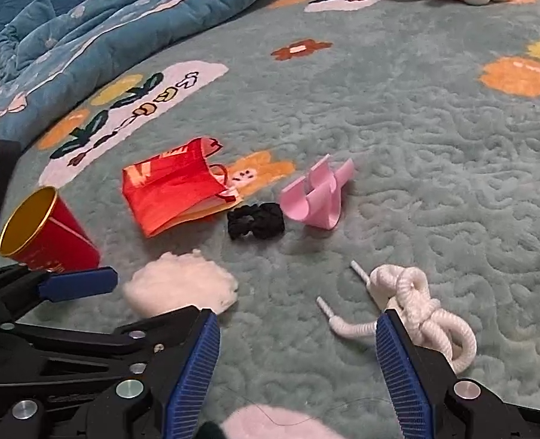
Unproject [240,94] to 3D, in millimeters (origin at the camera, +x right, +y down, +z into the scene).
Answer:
(-40, -161, 459)

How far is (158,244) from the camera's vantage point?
1.024ft

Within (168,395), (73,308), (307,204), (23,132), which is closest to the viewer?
(168,395)

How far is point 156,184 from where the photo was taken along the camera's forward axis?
292 mm

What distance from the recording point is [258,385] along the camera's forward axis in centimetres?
20.2

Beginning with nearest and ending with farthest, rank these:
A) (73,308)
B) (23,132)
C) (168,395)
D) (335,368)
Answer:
(168,395)
(335,368)
(73,308)
(23,132)

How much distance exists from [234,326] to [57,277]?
0.393ft

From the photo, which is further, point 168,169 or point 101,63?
point 101,63

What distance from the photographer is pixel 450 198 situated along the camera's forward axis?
240 mm

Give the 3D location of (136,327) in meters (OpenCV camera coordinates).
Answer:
(-0.063, 0.049, 0.159)

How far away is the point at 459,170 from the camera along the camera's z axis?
253 millimetres

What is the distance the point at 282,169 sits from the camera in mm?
326

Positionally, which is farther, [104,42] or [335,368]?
[104,42]

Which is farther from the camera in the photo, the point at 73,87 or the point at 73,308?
the point at 73,87

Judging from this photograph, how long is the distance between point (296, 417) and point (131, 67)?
0.741 metres

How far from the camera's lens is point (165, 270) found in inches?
9.95

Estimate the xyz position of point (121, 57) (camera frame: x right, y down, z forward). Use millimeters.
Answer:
(-313, -336, 673)

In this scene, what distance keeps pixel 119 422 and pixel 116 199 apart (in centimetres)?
34.7

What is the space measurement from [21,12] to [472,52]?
1409mm

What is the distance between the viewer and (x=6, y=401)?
9.2 centimetres

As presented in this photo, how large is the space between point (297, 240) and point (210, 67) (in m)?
0.398

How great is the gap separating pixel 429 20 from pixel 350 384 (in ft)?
1.667

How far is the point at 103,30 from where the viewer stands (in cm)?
73.5
